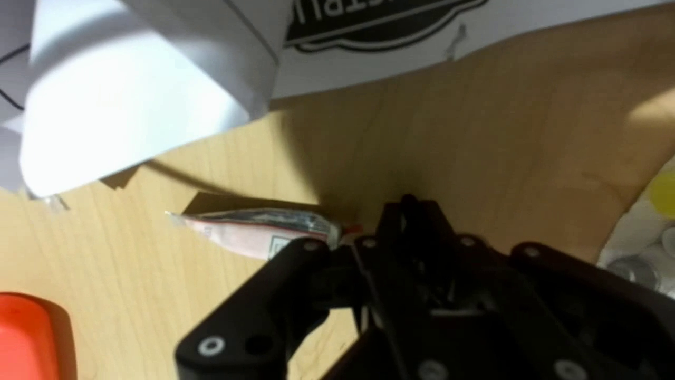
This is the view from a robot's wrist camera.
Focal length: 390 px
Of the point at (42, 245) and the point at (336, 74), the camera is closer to the point at (336, 74).
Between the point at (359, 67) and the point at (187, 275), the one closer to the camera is the point at (359, 67).
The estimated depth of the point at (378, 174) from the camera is 16.8 centimetres.
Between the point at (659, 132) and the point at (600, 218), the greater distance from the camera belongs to the point at (600, 218).
